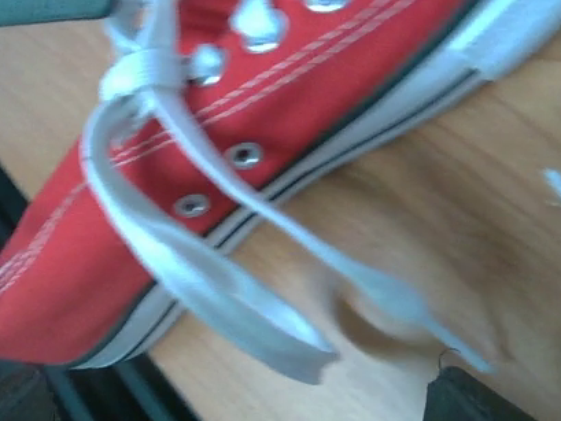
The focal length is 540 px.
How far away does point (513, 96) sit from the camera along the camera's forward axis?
0.14m

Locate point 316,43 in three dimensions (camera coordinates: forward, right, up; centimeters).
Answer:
(11.3, 0.7, 3.5)

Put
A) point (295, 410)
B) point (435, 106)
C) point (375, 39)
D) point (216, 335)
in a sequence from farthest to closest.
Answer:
point (216, 335), point (295, 410), point (435, 106), point (375, 39)

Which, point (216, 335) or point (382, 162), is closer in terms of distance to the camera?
point (382, 162)

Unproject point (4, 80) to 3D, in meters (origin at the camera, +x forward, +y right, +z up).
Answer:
(0.293, -0.158, 0.075)

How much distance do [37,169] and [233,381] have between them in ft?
0.51

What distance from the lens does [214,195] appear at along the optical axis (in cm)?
13.5

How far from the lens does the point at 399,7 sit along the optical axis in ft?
0.36

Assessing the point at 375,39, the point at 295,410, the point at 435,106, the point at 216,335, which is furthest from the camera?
the point at 216,335

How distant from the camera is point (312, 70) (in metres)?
0.12

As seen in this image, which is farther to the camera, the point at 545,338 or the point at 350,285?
the point at 350,285

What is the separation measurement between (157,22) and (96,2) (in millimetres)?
14

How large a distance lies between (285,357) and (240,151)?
4.8 cm

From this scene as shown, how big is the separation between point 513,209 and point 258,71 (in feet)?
0.22

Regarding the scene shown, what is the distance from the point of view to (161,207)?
13.1 cm

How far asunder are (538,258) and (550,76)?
1.68 inches

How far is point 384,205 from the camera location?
150 mm

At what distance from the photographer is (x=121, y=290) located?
0.496ft

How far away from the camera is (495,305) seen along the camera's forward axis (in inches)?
5.15

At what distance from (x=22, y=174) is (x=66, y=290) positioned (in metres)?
0.15

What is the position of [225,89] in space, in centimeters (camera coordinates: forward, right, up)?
(11.9, -1.2, 2.7)

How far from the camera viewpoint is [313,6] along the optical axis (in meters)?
0.11

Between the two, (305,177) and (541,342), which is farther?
(305,177)
